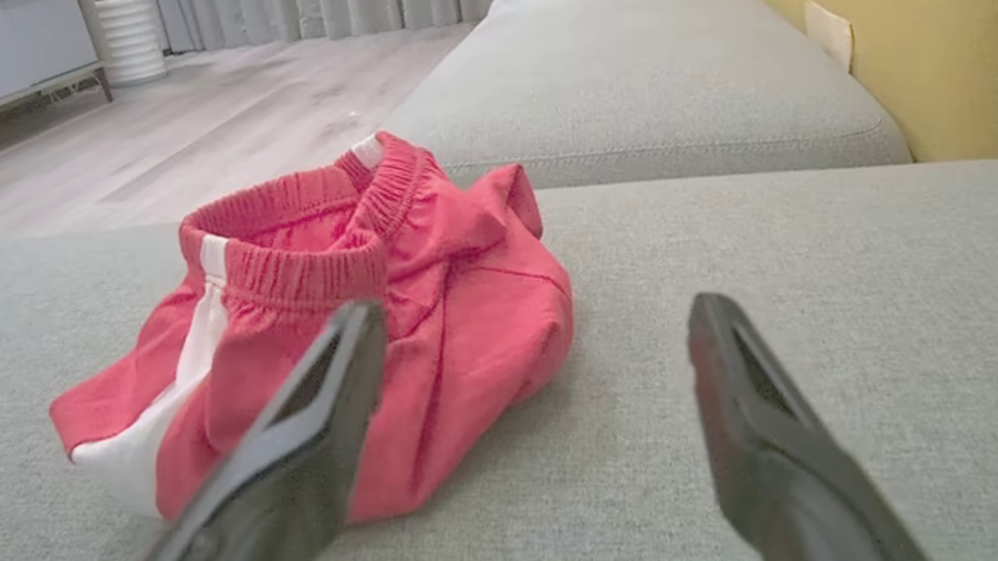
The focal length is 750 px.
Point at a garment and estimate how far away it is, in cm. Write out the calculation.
Position in the image: (411, 225)
Opposite edges: (69, 456), (552, 257)
Size in the image = sqrt((552 - 69)^2 + (456 - 257)^2) = 522 px
Physical size: about 18.0 cm
Distance from the camera = focal length * physical size / size in the image = 750 * 18.0 / 522 = 25.9 cm
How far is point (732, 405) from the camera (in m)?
0.085
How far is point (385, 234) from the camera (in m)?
0.277
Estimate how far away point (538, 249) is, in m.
0.302
